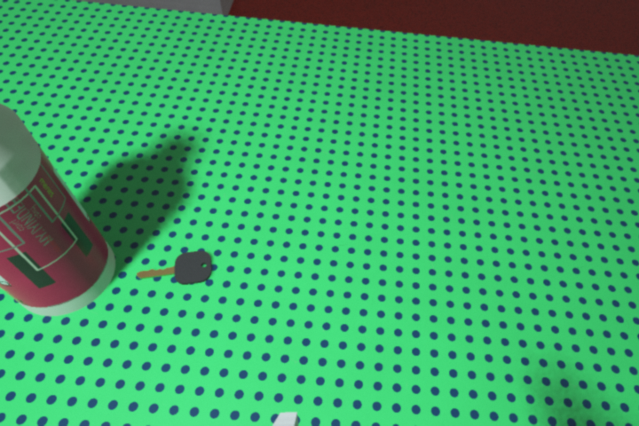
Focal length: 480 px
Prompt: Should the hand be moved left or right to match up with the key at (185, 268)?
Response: Left

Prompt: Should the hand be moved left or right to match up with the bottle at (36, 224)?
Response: Left

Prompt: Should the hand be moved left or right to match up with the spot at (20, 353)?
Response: Left

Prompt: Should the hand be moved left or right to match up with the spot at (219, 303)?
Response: Left

